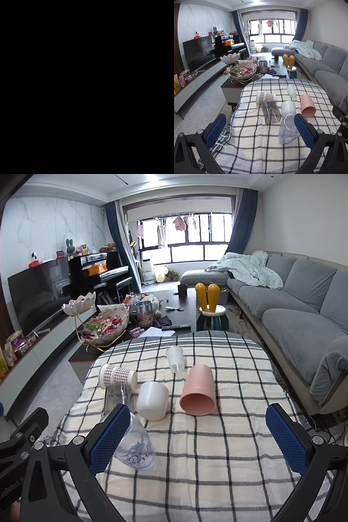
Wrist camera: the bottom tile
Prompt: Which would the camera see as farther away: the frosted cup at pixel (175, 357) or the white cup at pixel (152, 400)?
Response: The frosted cup is further.

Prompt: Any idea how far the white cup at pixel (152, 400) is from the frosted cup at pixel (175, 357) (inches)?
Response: It comes to 6.5 inches.

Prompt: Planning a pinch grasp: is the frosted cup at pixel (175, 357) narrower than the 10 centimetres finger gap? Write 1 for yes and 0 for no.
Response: 1

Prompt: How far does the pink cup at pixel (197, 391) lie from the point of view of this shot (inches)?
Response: Looks like 12.4 inches.

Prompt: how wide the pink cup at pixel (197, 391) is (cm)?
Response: Just about 6.8 centimetres.

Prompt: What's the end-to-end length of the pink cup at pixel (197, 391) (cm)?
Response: Roughly 12.1 centimetres at its longest.

